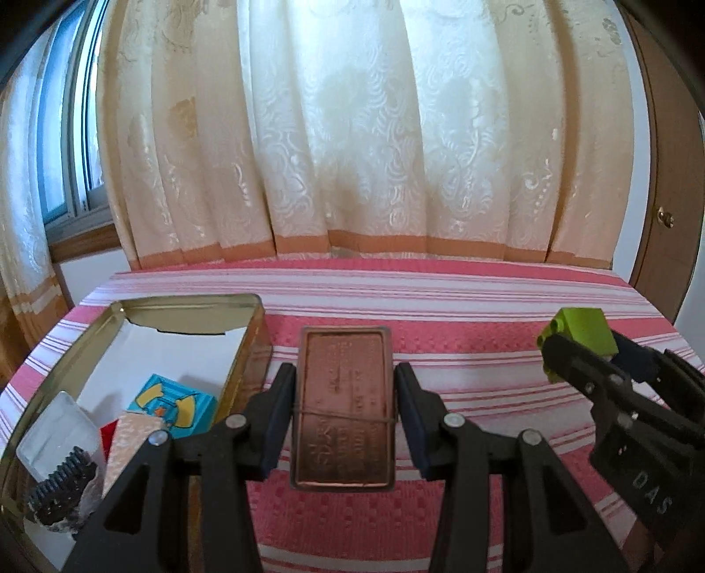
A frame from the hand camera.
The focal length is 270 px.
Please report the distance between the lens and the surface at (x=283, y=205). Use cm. Depth: 37.6 centimeters.
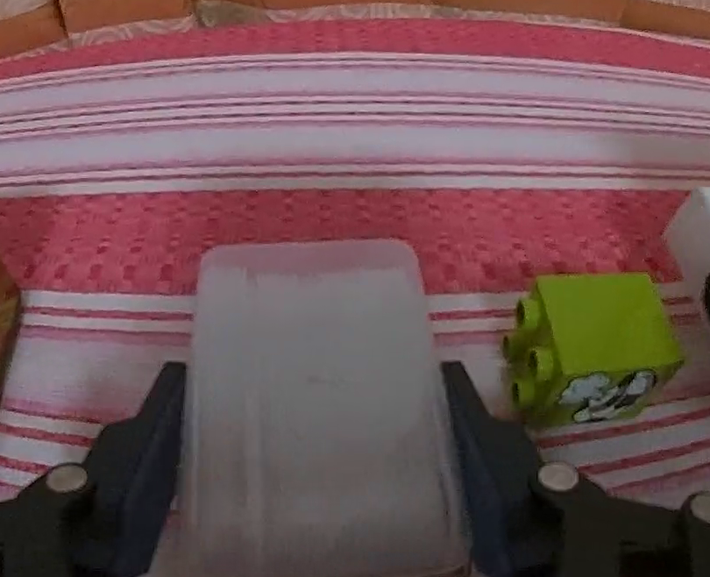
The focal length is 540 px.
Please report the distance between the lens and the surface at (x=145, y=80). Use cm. Depth: 25.9 centimeters.
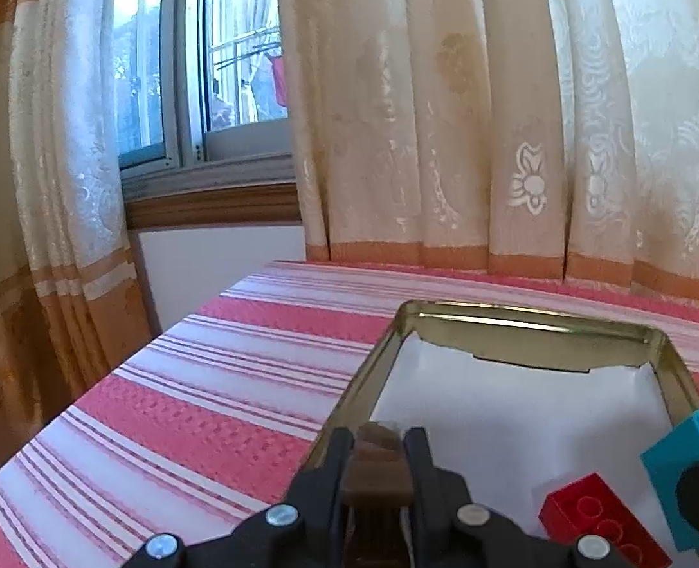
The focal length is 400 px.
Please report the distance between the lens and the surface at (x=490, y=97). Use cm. Depth: 38.2 centimeters.
